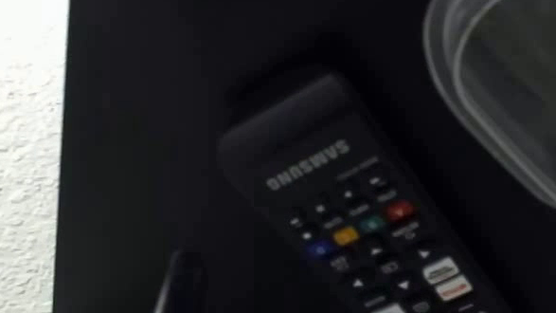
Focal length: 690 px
Q1. For this image, determine the depth of the black remote at pixel [377, 266]. Report lengths in m. Format: JSON
A1. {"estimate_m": 0.217}

Q2. Give an estimate of the distance between the surface at [90, 227] and the black remote at pixel [377, 266]. Report lengths in m. Format: JSON
A2. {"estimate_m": 0.096}

Q3. Would you say the surface at [231, 167] is behind the surface at [220, 306], depth-wise, from the camera's view? Format: JSON
A3. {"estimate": false}

Q4. What is the depth separation between the surface at [275, 73] and the surface at [91, 272], the farther of the two? Report lengths in m. Format: JSON
A4. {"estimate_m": 0.049}

